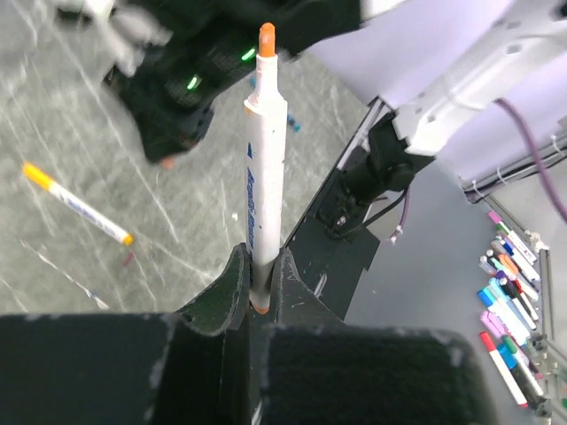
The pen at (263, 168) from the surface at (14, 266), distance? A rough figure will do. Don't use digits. thirty-one centimetres
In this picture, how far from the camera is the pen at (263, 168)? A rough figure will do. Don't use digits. eleven centimetres
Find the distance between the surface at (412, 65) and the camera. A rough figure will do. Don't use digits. sixty-nine centimetres
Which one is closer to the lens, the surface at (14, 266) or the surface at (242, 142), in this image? the surface at (14, 266)
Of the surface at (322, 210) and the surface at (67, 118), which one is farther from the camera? the surface at (322, 210)
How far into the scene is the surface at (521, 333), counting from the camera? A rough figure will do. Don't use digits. sixty-two centimetres
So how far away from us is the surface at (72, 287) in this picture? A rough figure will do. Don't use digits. thirty-two centimetres
